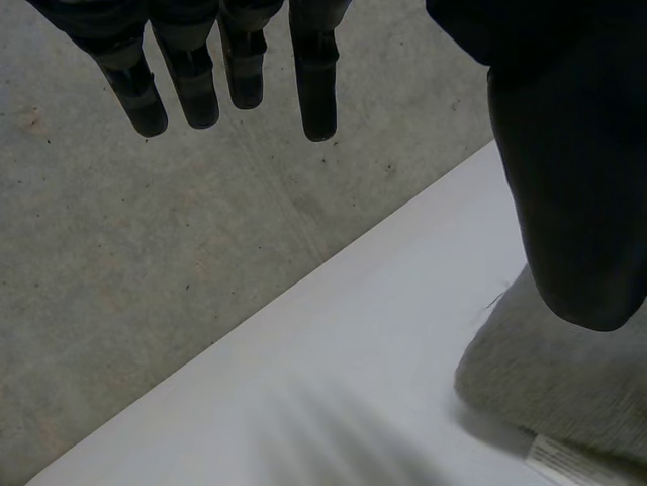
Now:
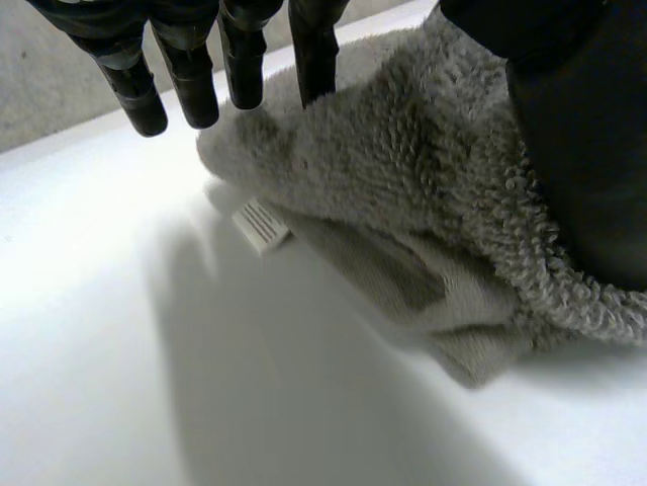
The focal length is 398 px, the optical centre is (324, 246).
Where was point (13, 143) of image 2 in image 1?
[181, 362]
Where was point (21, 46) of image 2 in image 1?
[186, 281]
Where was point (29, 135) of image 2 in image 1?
[192, 351]
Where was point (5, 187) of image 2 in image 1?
[210, 421]
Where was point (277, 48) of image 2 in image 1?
[378, 221]
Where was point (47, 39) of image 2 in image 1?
[203, 270]
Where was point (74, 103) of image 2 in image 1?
[224, 315]
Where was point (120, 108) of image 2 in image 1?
[261, 309]
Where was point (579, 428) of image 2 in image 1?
out of view
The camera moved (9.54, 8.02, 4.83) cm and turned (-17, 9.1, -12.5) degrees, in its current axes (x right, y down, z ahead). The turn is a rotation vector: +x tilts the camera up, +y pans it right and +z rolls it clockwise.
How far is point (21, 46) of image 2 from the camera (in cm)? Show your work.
Same point in image 1: (186, 281)
Lens distortion: small
Corrected for the turn = (186, 281) rotated by (17, -9.1, 12.5) degrees = (114, 118)
Parallax in x = 114 − 21 = 93 px
Pixels from centre = 114 − 324 = -210 px
Depth = (focal length × move right − pixels from centre × move ahead) ÷ parallax = (398 × 9.54 − (-210) × 4.83) ÷ 93 = (3796.92 − (-1014.3)) ÷ 93 = 4811.22 ÷ 93 = 51.7 cm
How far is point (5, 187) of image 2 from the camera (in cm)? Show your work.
Same point in image 1: (210, 421)
Lens distortion: small
Corrected for the turn = (210, 421) rotated by (17, -9.1, 12.5) degrees = (126, 266)
Parallax in x = 126 − 5 = 121 px
Pixels from centre = 126 − 324 = -198 px
Depth = (focal length × move right − pixels from centre × move ahead) ÷ parallax = (398 × 9.54 − (-198) × 4.83) ÷ 121 = (3796.92 − (-956.34)) ÷ 121 = 4753.26 ÷ 121 = 39.3 cm
